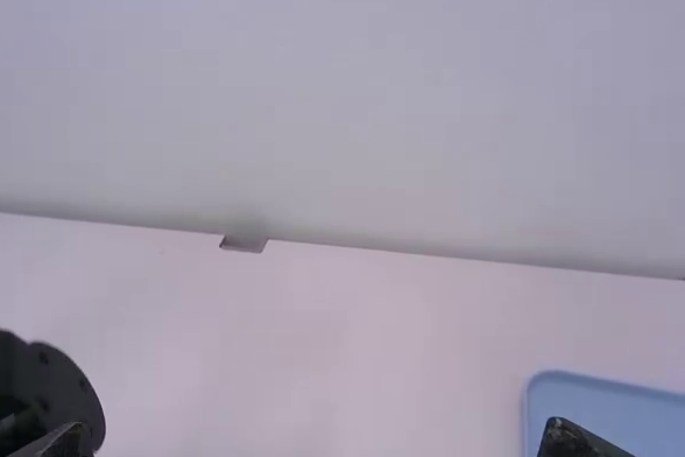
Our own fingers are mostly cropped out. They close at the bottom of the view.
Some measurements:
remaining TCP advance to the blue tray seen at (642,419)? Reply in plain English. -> That'd be 24.6 cm.
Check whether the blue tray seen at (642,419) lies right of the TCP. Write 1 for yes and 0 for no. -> 1
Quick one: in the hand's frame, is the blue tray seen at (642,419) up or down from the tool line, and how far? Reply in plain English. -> Move 22.3 cm down.
